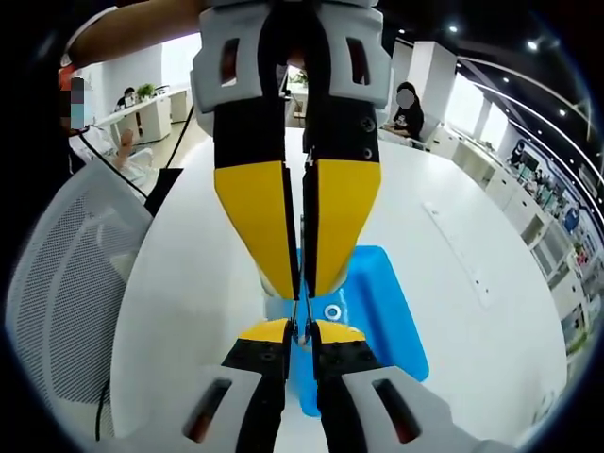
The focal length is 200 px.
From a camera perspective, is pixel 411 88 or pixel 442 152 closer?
pixel 411 88

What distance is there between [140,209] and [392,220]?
465 millimetres

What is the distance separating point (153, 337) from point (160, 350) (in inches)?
0.76

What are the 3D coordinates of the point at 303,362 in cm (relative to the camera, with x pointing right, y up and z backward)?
(0.0, -13.2, -16.8)

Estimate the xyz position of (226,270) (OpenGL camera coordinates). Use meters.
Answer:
(-0.100, -0.051, -0.241)

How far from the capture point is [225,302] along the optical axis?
210 millimetres

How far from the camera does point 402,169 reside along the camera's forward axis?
557mm

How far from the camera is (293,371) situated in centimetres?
16.6

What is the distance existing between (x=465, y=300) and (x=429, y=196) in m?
0.314

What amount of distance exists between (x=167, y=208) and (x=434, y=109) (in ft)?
15.230

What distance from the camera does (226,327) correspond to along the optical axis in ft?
0.622

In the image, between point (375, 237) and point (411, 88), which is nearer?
point (375, 237)

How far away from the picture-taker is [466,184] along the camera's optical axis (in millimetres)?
627

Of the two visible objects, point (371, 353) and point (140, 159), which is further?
point (140, 159)

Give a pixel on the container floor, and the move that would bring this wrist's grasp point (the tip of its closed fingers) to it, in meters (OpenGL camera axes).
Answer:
[377, 311], offset (0.086, -0.037, -0.091)

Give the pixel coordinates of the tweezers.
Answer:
(302, 283)

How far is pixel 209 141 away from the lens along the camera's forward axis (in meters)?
0.545

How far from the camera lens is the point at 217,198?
1.116 feet

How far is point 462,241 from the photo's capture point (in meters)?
0.349
